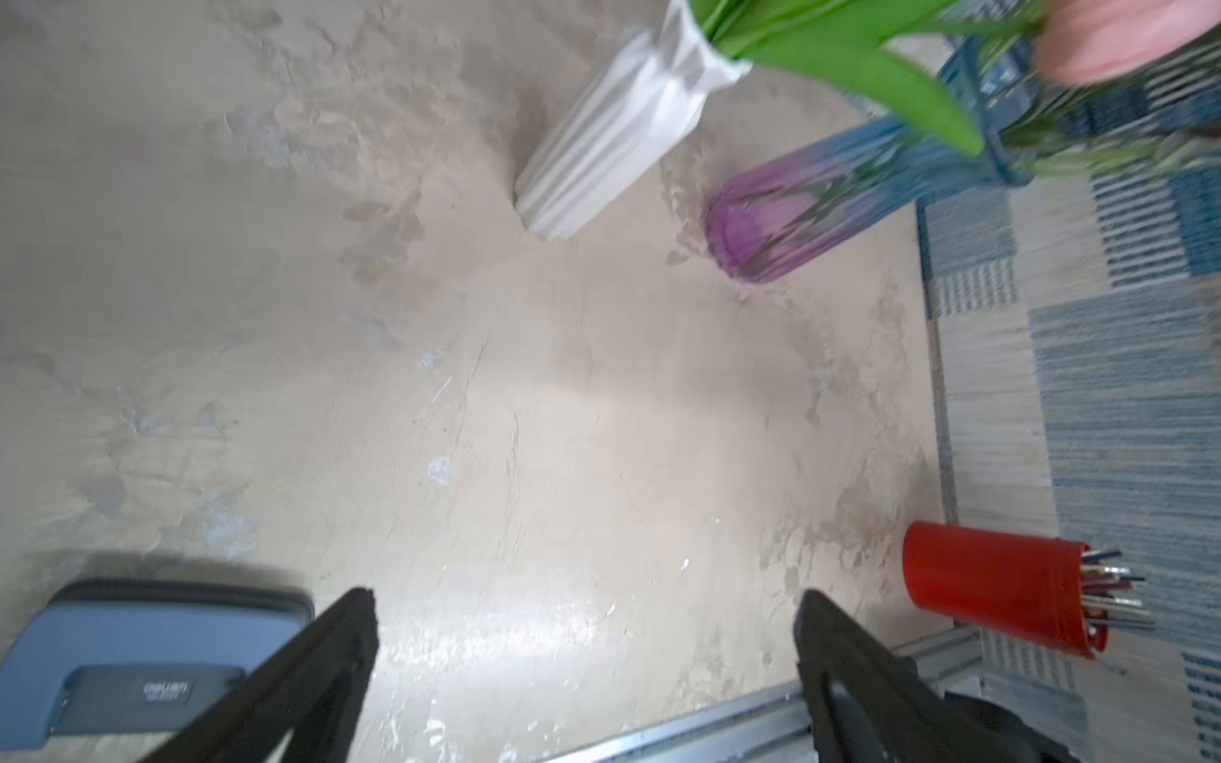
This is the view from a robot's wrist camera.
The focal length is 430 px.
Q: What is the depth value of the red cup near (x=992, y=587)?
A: 48.4 cm
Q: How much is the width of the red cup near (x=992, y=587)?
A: 10.7 cm
